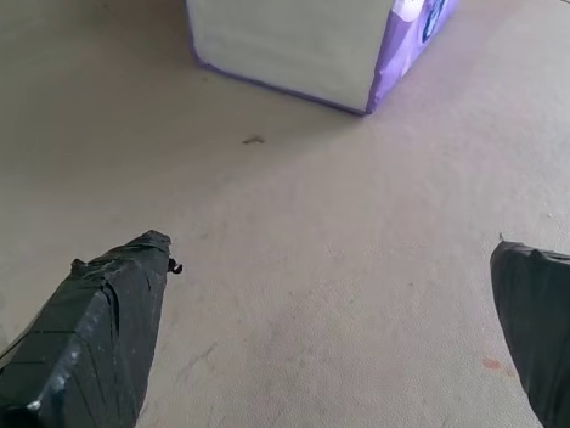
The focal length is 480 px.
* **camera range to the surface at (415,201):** 0.179 metres
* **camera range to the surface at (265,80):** 0.222 metres
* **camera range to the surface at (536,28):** 0.261 metres
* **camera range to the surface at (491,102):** 0.218 metres
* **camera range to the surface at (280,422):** 0.127 metres
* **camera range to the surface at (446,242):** 0.166 metres
